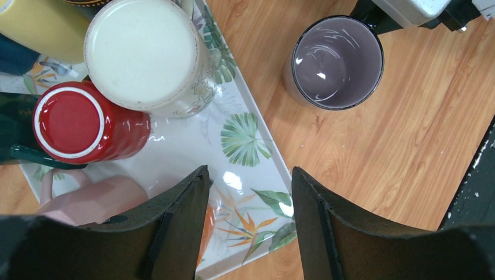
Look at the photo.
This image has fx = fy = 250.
you're the gripper. is the red mug @ (90,130) less than 0.4 m from your fingertips?
Yes.
In which lateral direction, left or right, does the green mug @ (19,147) sit relative to the gripper?
Left.
How much more forward travel do the fingers need to be level with the floral tray @ (220,139)?
0.129 m.
How far left/right must the TCP travel to sit in line with the pink mug @ (104,198)?
0.154 m left.
What's the left-right separation from the fingertips to the floral tray @ (220,139)?
0.040 m left.
How far does the TCP still need to travel forward to reach the level of the pink mug @ (104,198)?
0.039 m.
How far does the arm still need to advance before the fingertips are even with the green mug @ (19,147)?
0.072 m.
